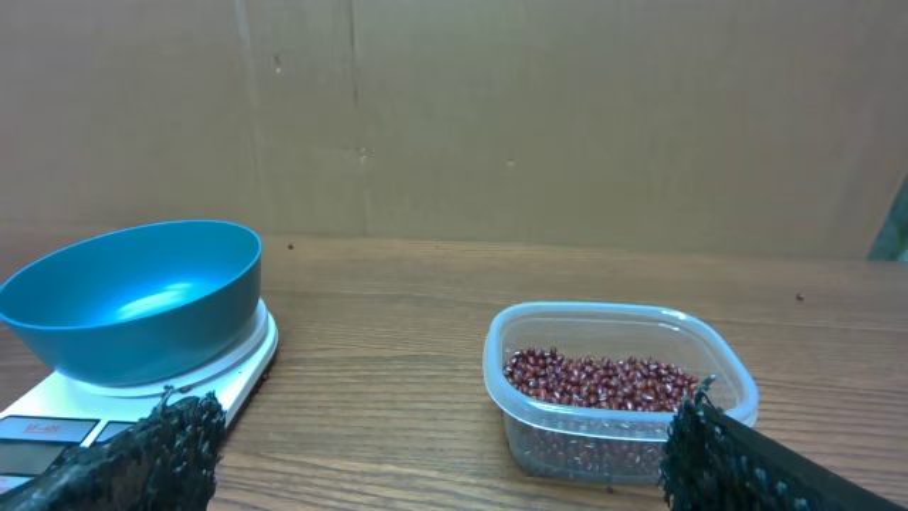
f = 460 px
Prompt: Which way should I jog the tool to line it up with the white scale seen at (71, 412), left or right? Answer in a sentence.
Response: Compared with the jaws, the white scale seen at (71, 412) is off to the left.

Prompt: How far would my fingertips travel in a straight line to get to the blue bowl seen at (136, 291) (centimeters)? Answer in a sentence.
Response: The blue bowl seen at (136, 291) is located 40.8 cm from the end effector's fingertips.

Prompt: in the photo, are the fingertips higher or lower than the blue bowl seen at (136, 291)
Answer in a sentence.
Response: In the photo, the fingertips appear lower than the blue bowl seen at (136, 291).

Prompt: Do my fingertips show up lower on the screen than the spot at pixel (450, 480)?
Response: No.

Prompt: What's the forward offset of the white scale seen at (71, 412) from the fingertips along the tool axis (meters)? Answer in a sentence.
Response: The gripper's remaining advance to be level with the white scale seen at (71, 412) is 0.166 m.

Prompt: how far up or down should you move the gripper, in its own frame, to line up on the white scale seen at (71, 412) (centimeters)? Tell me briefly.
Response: It's 15.8 cm down in the gripper's frame.

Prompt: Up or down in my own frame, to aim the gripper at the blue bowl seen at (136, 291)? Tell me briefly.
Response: It's down in the gripper's frame.

